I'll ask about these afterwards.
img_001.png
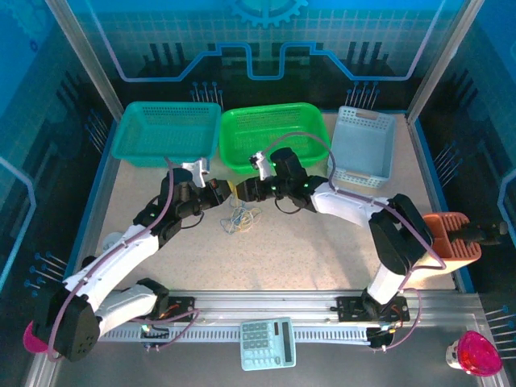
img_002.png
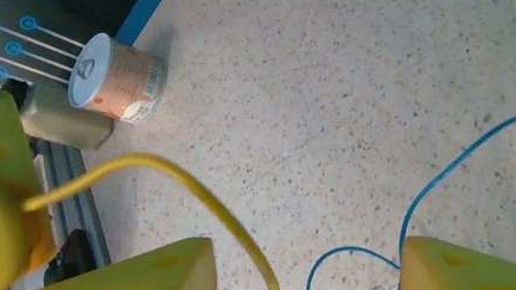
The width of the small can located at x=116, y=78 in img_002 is 94 mm.
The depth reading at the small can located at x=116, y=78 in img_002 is 423 mm.
